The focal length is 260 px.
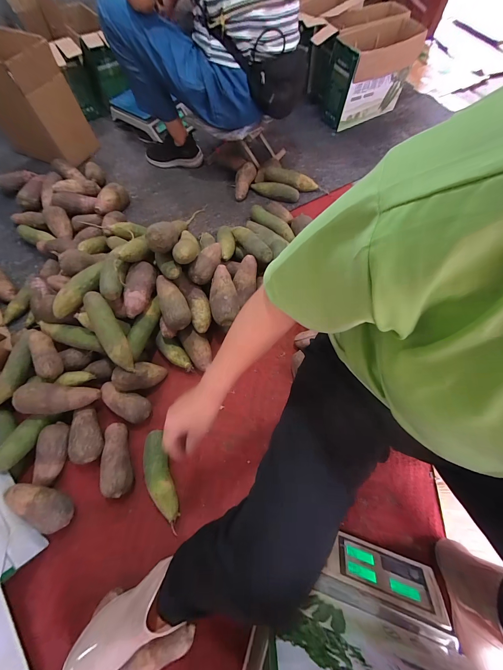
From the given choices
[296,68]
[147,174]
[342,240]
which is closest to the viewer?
[342,240]

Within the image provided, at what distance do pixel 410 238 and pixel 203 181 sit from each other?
1.17m

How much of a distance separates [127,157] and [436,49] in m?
1.86

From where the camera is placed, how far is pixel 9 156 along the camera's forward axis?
1.22 m

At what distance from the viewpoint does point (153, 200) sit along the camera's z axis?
106.6cm

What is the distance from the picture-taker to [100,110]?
1311 millimetres

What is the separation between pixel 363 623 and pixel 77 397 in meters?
0.74

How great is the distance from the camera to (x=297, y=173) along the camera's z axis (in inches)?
40.83

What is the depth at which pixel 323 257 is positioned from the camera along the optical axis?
0.22m

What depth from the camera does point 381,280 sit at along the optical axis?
0.17 meters

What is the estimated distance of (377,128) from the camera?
1.25 meters

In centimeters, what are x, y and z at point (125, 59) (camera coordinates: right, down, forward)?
(-40.8, -88.8, 84.6)

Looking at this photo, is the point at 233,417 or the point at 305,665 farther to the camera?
the point at 233,417

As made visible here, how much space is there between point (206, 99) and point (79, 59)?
771mm

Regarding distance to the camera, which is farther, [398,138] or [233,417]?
[398,138]

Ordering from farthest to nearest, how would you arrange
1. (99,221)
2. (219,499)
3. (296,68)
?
(99,221)
(296,68)
(219,499)

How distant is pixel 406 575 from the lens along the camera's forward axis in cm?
54.5

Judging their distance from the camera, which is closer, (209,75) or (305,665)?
(305,665)

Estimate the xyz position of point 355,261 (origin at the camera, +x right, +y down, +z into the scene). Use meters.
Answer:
(0.075, -0.053, 0.190)

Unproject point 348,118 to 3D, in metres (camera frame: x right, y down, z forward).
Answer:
(0.443, -0.992, 1.204)

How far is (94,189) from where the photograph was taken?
3.410 ft

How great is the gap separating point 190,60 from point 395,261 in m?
1.03

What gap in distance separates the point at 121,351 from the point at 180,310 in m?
0.17
